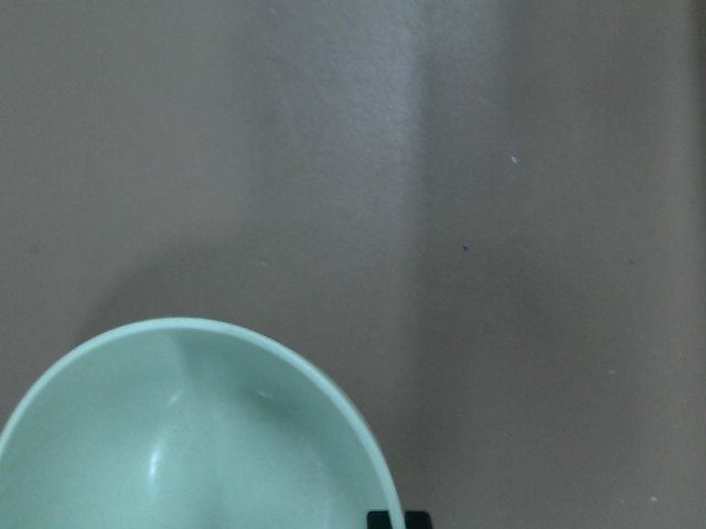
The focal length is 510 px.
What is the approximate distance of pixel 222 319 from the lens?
0.701 feet

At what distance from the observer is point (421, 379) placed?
0.693 ft

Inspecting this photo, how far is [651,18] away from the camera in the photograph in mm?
225

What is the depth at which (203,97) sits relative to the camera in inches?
8.77

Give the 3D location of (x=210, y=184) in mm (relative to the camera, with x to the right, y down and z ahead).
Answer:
(-62, -34, 219)

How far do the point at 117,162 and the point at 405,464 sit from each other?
6.95 inches

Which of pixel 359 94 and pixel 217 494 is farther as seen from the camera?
pixel 359 94

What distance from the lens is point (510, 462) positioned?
0.682 feet

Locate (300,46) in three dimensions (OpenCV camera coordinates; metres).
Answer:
(-0.024, -0.095, 0.225)

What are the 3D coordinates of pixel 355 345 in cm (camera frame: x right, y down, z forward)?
(0.1, 3.4, 21.2)

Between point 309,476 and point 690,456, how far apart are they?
0.510 feet

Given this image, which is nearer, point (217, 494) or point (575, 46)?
point (217, 494)

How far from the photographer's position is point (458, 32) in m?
0.225

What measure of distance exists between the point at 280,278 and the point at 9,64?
0.154 m

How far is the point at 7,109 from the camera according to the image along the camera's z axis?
22.3 cm

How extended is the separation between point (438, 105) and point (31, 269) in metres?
0.188

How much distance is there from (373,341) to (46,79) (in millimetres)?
183

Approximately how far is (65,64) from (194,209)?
8.8cm

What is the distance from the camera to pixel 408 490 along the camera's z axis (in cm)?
20.7

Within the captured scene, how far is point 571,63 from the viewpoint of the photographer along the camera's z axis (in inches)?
8.80

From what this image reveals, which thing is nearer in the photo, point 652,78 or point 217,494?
point 217,494
